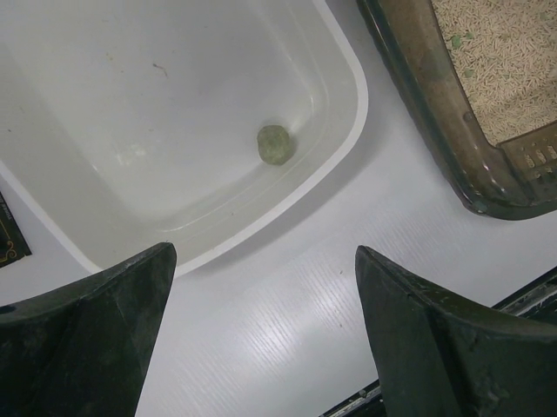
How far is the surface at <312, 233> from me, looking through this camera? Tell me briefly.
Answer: Close to 354 millimetres.
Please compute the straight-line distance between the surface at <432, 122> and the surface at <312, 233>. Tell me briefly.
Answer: Best guess: 153 millimetres.
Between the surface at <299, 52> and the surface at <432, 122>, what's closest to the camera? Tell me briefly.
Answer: The surface at <432, 122>, it seems.
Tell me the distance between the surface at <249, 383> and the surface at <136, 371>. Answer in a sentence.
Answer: The distance is about 290 millimetres.
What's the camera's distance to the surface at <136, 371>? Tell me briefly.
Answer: Around 115 millimetres.
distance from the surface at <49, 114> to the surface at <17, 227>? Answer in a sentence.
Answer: The distance is about 120 millimetres.
